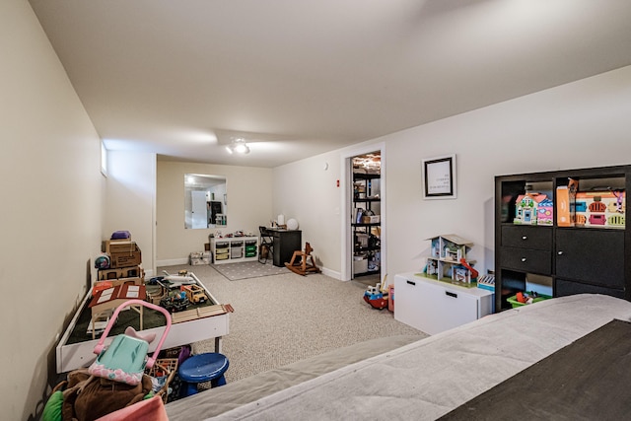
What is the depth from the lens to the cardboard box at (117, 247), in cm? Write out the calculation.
Edge pixels: (101, 248), (136, 244)
Physical size across the line of sight ~ 35.6 cm
Apparent size = sqrt((136 - 101)**2 + (248 - 244)**2) = 35 px
Focal length ~ 290 px
Depth = focal length * physical size / apparent size = 290 * 35.6 / 35 = 295.0 cm
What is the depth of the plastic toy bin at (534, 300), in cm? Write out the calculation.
Edge pixels: (511, 305), (551, 296)
Physical size across the line of sight ~ 34.4 cm
Apparent size = sqrt((551 - 511)**2 + (305 - 296)**2) = 41 px
Depth = focal length * physical size / apparent size = 290 * 34.4 / 41 = 243.3 cm
